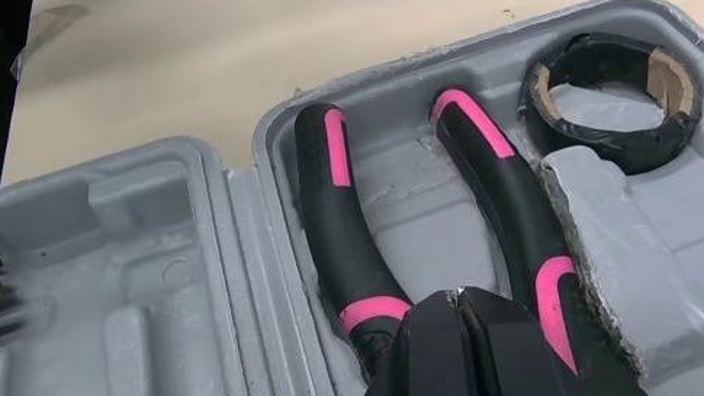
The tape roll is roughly 4.3 cm across.
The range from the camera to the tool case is 11.7 cm.
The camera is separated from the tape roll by 15.4 cm.
